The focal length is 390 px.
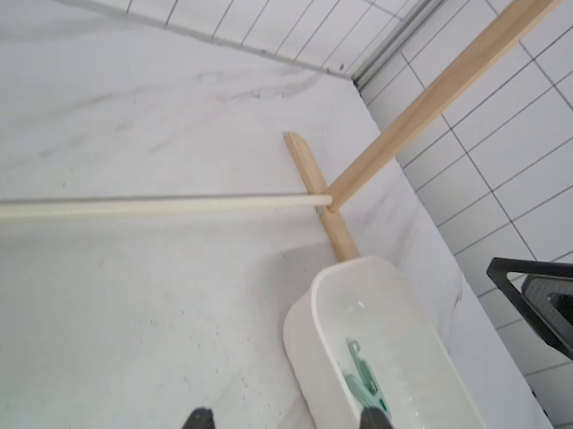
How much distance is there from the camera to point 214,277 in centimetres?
36.3

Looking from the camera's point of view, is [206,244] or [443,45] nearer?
[206,244]

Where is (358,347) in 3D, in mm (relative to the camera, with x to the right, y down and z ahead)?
(77, 134, 432)

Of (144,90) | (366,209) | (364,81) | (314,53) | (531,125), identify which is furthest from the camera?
(364,81)

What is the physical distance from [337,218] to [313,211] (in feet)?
0.11

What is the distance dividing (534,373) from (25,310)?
73.6cm

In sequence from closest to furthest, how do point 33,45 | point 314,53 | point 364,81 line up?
1. point 33,45
2. point 314,53
3. point 364,81

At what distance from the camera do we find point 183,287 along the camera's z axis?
0.34m

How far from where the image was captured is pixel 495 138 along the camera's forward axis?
2.232ft

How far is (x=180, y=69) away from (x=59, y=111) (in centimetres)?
17.3

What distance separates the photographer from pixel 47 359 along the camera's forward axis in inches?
9.93

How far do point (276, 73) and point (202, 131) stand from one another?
224 mm

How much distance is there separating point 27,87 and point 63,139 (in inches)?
2.17

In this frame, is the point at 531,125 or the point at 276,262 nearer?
the point at 276,262

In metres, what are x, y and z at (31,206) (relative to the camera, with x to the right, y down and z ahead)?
(-0.183, -0.006, 0.277)

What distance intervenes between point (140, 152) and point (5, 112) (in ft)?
0.37

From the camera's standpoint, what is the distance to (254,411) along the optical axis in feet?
1.07

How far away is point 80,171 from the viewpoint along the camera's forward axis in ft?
1.08

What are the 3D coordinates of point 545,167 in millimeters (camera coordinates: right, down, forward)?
(409, -71, 634)

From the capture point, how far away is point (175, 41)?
50.0cm

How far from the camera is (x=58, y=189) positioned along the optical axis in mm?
309

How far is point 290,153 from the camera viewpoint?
1.762 ft

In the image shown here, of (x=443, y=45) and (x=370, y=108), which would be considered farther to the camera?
(x=370, y=108)
